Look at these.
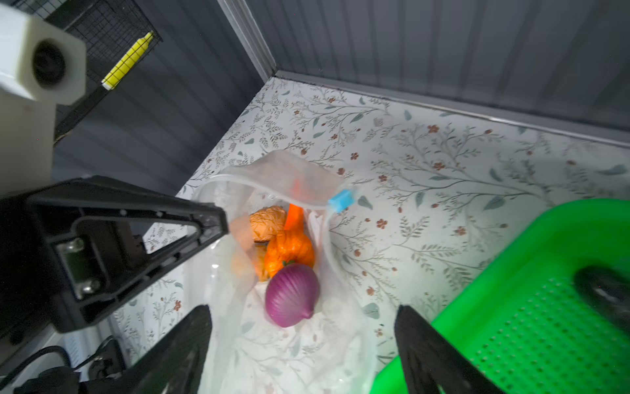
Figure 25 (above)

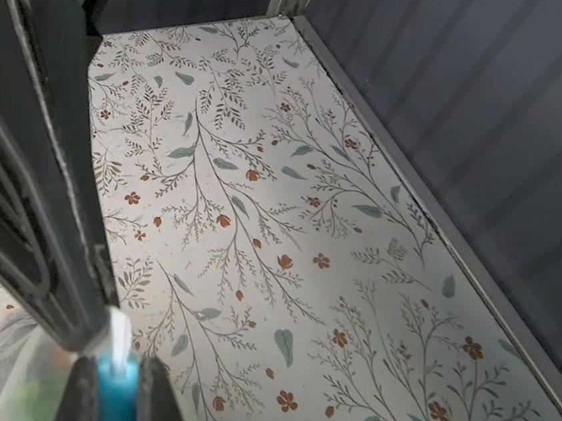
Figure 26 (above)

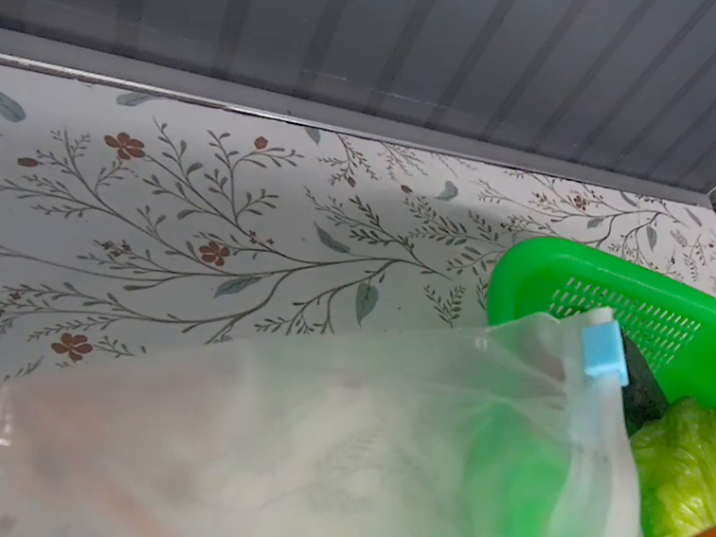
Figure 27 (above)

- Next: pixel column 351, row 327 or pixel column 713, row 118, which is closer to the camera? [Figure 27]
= pixel column 351, row 327
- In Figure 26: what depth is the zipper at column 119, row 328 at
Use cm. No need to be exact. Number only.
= 9
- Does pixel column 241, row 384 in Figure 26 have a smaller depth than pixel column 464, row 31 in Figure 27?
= yes
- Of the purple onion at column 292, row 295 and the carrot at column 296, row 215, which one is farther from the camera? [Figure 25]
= carrot
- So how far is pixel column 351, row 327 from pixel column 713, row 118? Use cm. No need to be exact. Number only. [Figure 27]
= 47
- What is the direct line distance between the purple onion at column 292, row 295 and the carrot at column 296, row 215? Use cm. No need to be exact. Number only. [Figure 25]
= 14
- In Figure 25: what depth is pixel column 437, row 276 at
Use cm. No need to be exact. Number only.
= 30
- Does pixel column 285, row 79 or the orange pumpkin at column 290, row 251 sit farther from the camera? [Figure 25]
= pixel column 285, row 79
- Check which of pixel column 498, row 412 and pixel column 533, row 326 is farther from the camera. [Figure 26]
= pixel column 533, row 326
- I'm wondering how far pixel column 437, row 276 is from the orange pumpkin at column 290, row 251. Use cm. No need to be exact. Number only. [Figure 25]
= 21
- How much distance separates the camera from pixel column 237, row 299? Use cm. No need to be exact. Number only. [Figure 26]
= 48
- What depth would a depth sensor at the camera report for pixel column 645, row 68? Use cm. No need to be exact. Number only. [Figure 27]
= 56
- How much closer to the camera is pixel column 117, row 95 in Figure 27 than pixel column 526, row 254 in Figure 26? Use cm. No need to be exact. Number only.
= 12
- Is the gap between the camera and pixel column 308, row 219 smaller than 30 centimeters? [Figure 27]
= no
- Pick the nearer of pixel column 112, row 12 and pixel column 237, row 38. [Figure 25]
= pixel column 112, row 12
